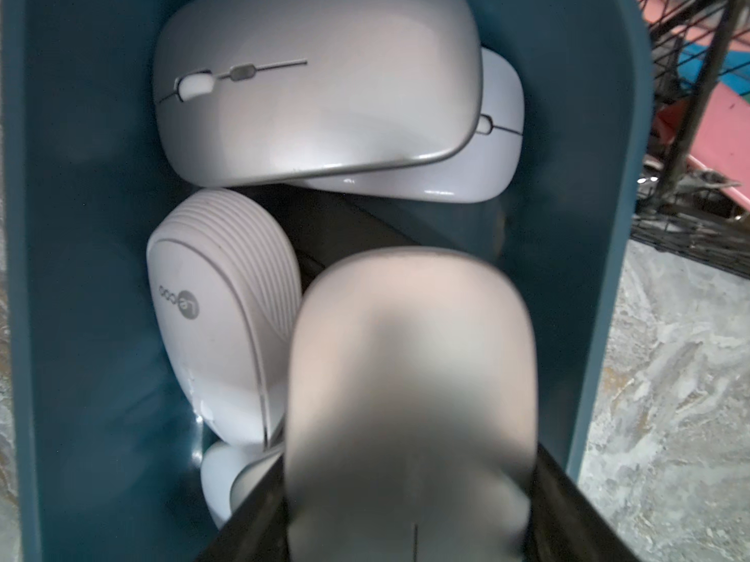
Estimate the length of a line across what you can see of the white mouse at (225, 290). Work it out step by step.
Actual span ≈ 8.4 cm
Opposite edges: (211, 189), (248, 445)
Span in the image = √((248 − 211)² + (445 − 189)²) = 259 px
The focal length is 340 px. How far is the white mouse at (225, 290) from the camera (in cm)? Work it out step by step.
Distance = focal length × actual span / span in the image = 340 × 8.4 / 259 = 11.0 cm
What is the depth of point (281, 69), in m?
0.101
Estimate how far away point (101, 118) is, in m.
0.096
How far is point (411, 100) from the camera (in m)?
0.105
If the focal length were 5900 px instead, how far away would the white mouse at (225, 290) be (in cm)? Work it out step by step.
Distance = focal length × actual span / span in the image = 5900 × 8.4 / 259 = 191.4 cm
